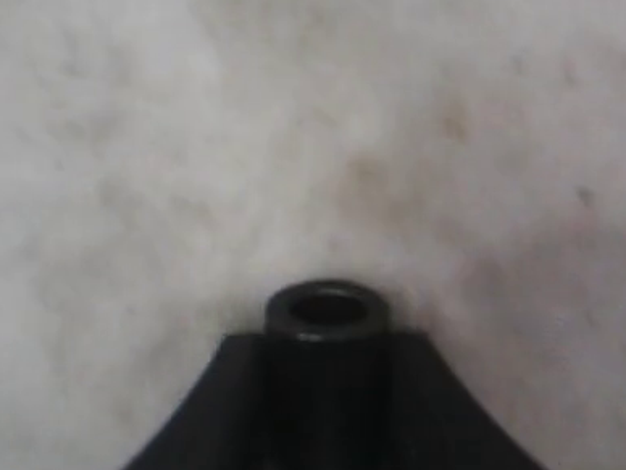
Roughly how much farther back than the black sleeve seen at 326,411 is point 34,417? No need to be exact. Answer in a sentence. Point 34,417 sits deeper in the scene than the black sleeve seen at 326,411, by 3 centimeters.
